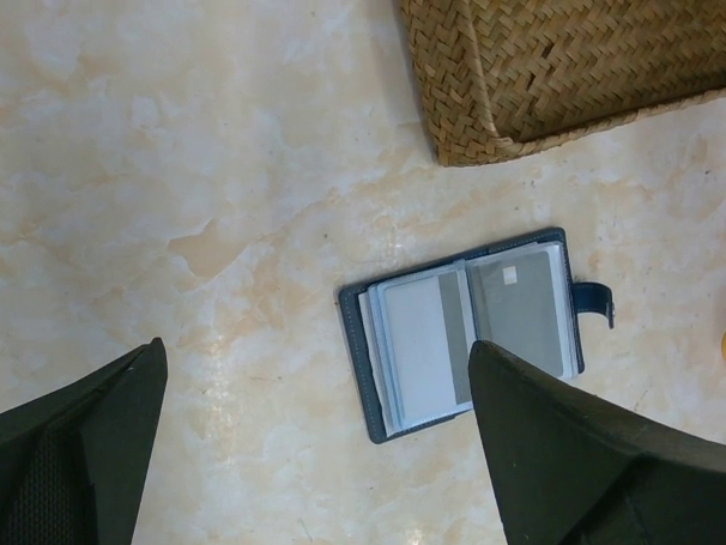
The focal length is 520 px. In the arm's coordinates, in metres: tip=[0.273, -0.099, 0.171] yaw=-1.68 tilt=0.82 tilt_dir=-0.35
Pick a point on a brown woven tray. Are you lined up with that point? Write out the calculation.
Brown woven tray: pixel (542, 71)
Spot straight below the gripper: (250, 299)
Error right in the image ≈ 0.185 m
Error up in the image ≈ 0.141 m
Image right, in the arm's axes = (cos(yaw), sin(yaw)) = (cos(-1.68), sin(-1.68)) = (-0.109, -0.994)
Image up, in the arm's axes = (-sin(yaw), cos(yaw)) = (0.994, -0.109)
Move = error right * image right + error up * image up = 0.185 * (-0.109, -0.994) + 0.141 * (0.994, -0.109) = (0.120, -0.199) m
Target = tip + move = (0.273, -0.099) + (0.120, -0.199) = (0.393, -0.298) m
Length of the move = sqrt(0.120^2 + (-0.199)^2) = 0.232 m
Lined up (within 0.02 m)? 0.232 >= 0.02, so no
